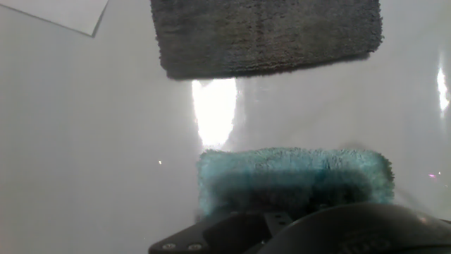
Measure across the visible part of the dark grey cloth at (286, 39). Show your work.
Physical span ≈ 18.6 cm
Edge pixels: (157, 39), (380, 39)
Apparent span = 380 - 157 = 223 px
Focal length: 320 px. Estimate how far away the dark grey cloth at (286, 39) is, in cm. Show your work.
Depth = focal length × physical span / apparent span = 320 × 18.6 / 223 = 26.7 cm
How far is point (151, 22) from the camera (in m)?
0.30
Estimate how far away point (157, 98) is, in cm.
29.8
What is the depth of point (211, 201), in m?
0.16
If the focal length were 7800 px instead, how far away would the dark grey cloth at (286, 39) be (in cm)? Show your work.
Depth = focal length × physical span / apparent span = 7800 × 18.6 / 223 = 650.6 cm
